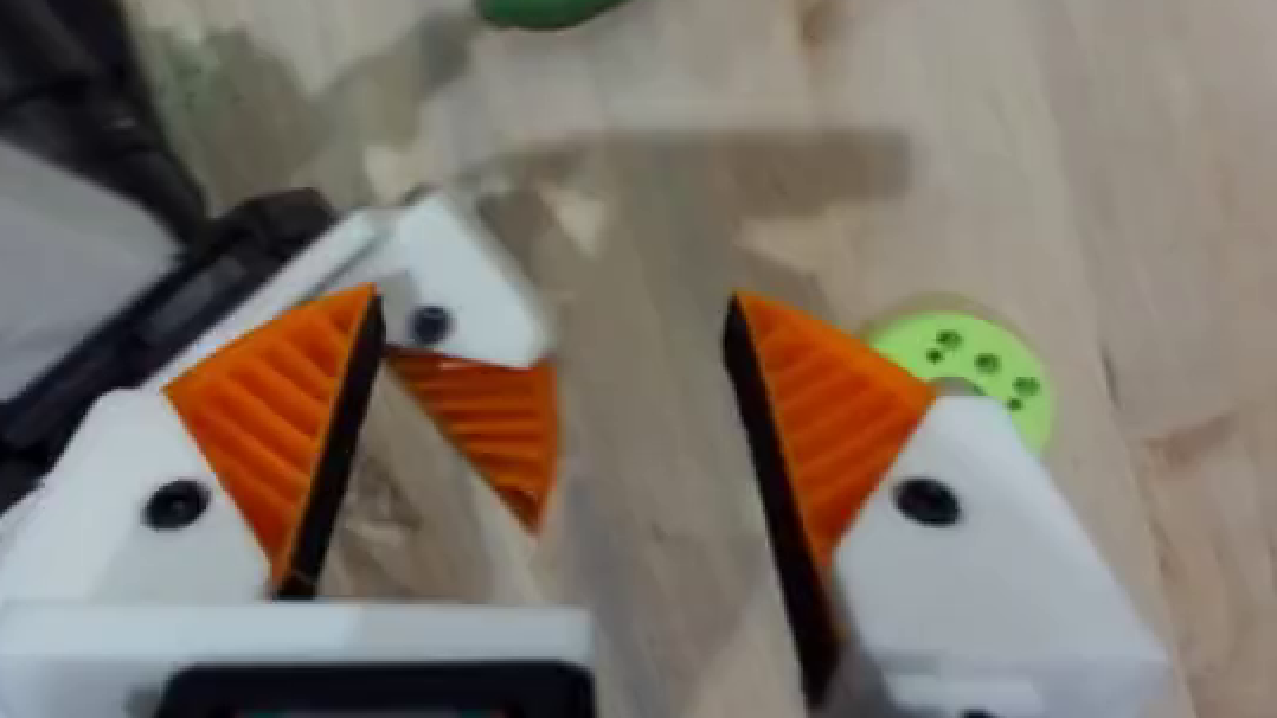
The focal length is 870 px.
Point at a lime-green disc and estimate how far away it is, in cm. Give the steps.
Location: (970, 363)
Edges: (906, 316), (1053, 411)
Span in the image = √((1053 - 906)² + (411 - 316)²) = 175 px
Real span ≈ 7.2 cm
Distance from the camera = focal length × real span / span in the image = 870 × 7.2 / 175 = 35.8 cm
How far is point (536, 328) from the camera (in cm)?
22.3
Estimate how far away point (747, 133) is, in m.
0.38
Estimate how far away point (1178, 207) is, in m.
0.36
